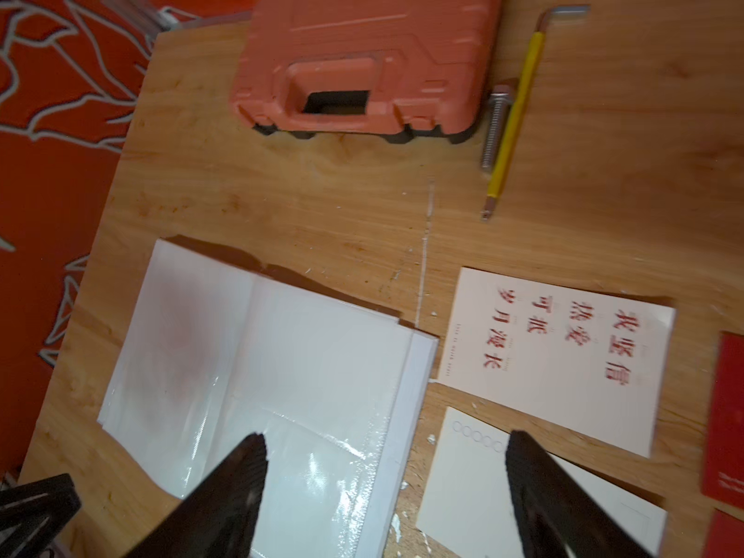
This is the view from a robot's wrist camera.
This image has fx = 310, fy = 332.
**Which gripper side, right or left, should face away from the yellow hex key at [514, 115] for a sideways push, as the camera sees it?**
Left.

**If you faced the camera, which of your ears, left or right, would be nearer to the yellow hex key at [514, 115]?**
Left.

